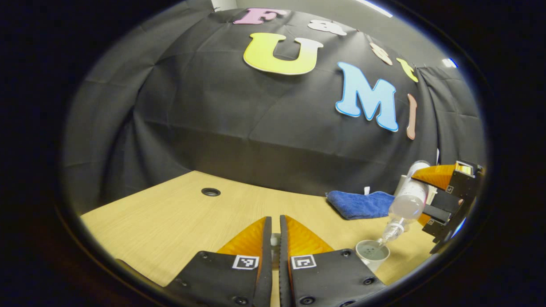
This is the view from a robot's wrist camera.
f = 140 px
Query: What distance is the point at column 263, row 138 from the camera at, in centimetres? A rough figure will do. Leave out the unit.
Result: 49
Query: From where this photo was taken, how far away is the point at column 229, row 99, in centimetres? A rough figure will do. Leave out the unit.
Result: 47
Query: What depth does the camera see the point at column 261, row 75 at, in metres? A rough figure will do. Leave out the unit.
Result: 0.47
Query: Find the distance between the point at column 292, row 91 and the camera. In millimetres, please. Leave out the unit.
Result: 487
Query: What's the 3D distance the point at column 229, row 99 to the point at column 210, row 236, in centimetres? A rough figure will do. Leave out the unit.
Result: 49
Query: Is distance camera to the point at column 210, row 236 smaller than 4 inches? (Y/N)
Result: N.
